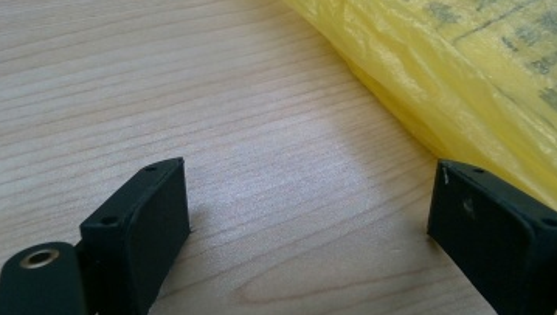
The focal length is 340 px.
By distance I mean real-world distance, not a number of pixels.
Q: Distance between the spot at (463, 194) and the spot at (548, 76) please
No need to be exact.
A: 10 cm.
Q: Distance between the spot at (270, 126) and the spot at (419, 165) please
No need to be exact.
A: 5 cm.
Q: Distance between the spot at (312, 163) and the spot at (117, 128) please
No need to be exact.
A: 7 cm.
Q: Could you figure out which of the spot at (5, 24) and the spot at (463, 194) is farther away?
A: The spot at (5, 24).
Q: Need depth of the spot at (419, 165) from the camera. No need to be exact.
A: 12 cm.
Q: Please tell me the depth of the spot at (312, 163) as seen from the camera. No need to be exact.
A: 12 cm.
